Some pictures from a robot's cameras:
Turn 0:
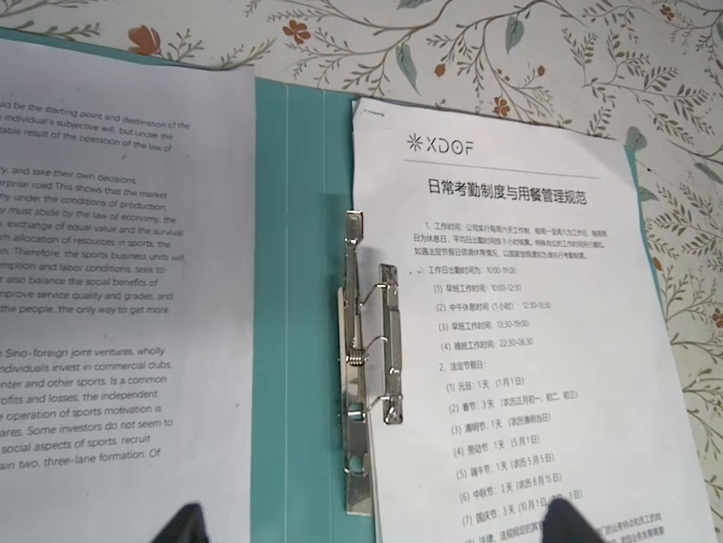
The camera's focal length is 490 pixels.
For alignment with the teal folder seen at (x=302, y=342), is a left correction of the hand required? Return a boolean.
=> True
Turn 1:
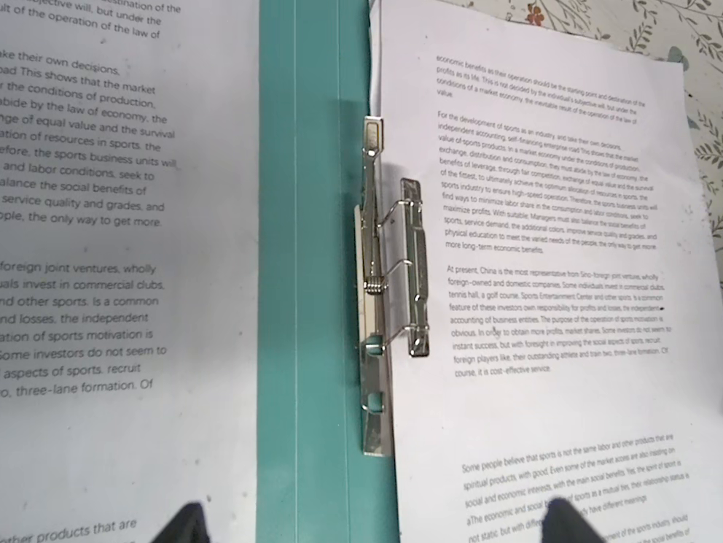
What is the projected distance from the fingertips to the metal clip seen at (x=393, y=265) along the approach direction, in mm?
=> Around 120 millimetres
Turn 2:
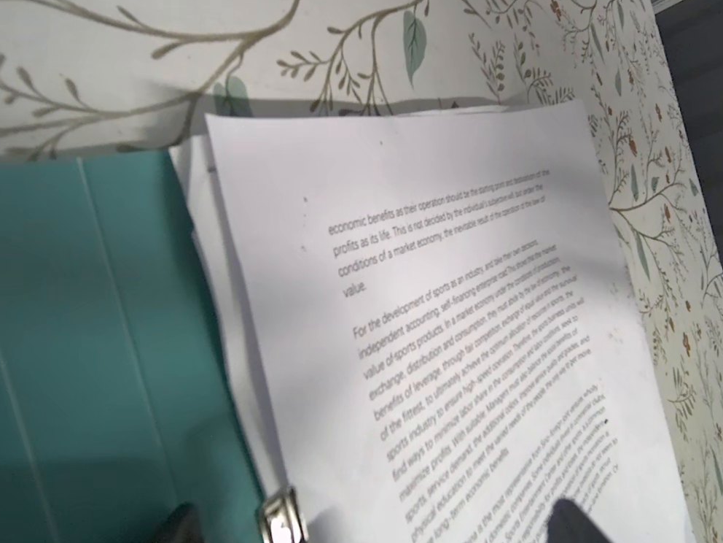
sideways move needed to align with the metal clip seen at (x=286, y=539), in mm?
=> Left: 19 millimetres
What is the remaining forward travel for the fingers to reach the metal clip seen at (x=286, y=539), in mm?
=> Around 11 millimetres
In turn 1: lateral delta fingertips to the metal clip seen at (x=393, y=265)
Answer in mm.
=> Right: 10 millimetres
